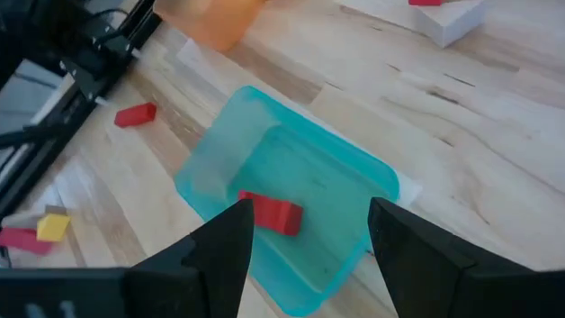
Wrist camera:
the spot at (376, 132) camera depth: 283 mm
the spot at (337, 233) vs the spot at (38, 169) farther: the spot at (38, 169)
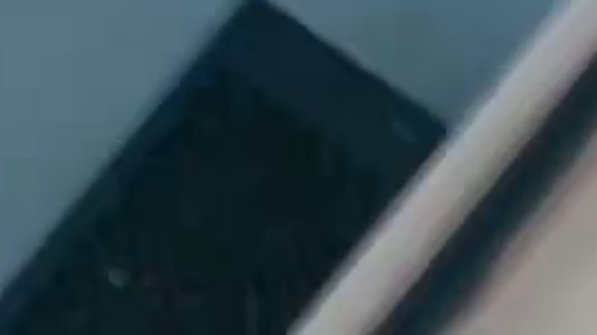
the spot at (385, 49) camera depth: 1264 mm
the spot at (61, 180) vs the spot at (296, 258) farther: the spot at (61, 180)
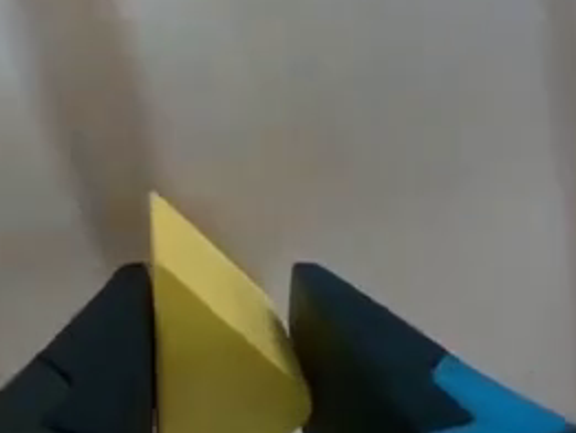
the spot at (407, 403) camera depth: 69 mm
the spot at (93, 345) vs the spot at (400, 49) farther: the spot at (400, 49)
